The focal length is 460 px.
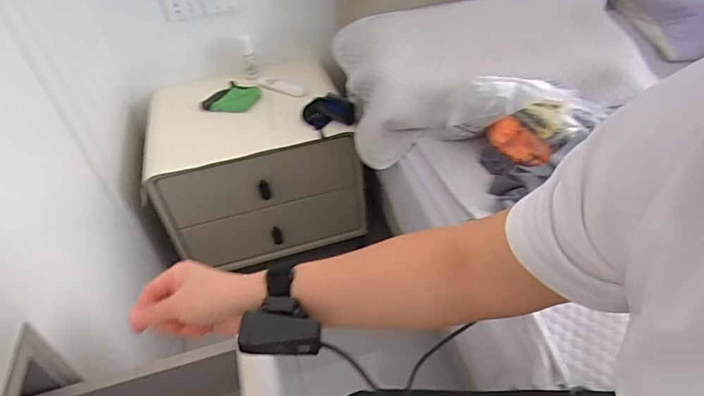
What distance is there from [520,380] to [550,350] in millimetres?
57

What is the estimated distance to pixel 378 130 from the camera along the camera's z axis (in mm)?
939

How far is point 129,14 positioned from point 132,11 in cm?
1.3

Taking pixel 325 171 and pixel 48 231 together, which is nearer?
pixel 48 231

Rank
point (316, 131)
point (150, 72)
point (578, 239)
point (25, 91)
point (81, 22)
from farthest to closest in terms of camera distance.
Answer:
point (150, 72) → point (81, 22) → point (316, 131) → point (25, 91) → point (578, 239)

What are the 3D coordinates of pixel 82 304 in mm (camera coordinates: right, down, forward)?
(-461, 181, 783)

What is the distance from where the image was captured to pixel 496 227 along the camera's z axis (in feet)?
1.285

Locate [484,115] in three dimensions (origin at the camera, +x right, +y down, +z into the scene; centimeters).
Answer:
(22.5, -14.1, 78.2)

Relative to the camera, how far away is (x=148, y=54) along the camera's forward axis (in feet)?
4.133

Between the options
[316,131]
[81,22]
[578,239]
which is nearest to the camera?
[578,239]

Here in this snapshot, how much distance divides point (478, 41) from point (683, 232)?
2.977 feet

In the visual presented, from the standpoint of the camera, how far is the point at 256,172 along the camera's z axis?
1042mm

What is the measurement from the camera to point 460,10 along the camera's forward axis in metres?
1.090

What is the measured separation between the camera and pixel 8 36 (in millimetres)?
712

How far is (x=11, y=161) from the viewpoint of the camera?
2.465 feet

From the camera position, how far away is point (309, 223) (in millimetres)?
1204

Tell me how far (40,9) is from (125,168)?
0.450 meters

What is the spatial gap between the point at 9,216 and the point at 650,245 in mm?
871

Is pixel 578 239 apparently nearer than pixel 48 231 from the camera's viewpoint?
Yes

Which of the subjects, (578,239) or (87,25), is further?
(87,25)

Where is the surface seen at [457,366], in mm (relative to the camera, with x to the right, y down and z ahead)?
(169, 270, 738)

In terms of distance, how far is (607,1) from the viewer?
1.130 meters

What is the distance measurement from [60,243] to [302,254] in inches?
24.00
